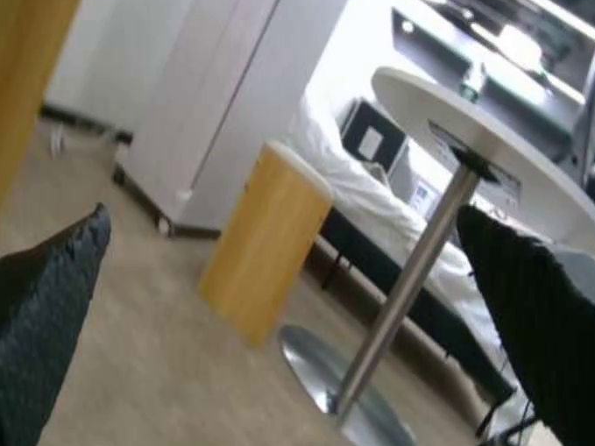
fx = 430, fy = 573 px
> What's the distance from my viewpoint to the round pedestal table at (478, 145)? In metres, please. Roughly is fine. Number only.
1.17
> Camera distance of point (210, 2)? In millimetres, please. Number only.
1333
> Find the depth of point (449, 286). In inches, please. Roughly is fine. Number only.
83
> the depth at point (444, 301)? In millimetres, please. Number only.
2167
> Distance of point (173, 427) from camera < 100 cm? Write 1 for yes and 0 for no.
1
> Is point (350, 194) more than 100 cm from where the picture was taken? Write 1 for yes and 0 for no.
1
